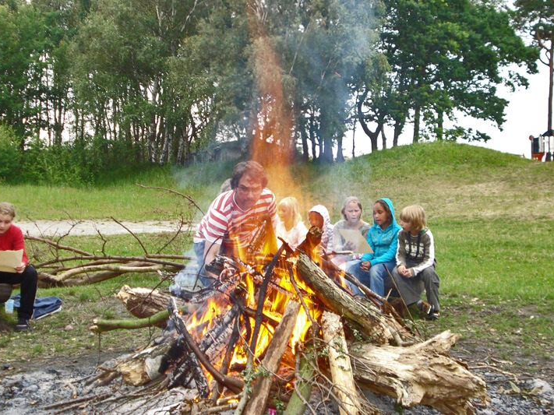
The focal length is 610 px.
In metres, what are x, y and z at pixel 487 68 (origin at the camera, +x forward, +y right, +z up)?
(31.05, 10.63, 7.01)

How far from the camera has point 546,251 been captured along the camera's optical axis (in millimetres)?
11463

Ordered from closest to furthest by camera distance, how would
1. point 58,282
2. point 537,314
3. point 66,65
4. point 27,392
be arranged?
1. point 27,392
2. point 537,314
3. point 58,282
4. point 66,65

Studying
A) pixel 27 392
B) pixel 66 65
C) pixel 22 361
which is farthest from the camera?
pixel 66 65

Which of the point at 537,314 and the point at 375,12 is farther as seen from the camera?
the point at 375,12

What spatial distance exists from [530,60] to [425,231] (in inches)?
1075

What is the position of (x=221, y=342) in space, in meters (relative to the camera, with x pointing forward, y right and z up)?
(3.79, -0.34, -0.83)

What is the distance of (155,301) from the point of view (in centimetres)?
496

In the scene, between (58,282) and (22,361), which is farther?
(58,282)

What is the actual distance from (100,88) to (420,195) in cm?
1532

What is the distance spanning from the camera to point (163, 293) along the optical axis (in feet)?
16.7

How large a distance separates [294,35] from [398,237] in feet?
55.8

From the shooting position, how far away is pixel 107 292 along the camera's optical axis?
8004 mm

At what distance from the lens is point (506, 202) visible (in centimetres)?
1795

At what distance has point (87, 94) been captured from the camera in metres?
27.1

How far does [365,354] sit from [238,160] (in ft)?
67.6

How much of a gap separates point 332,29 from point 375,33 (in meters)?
2.06

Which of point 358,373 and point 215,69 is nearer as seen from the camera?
point 358,373

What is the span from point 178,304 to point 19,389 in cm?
125

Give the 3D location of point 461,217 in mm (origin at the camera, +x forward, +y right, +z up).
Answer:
(16259, 4887, -268)

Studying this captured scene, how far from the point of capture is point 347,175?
24.6 metres

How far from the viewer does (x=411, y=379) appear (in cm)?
348

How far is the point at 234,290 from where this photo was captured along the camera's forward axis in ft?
12.8
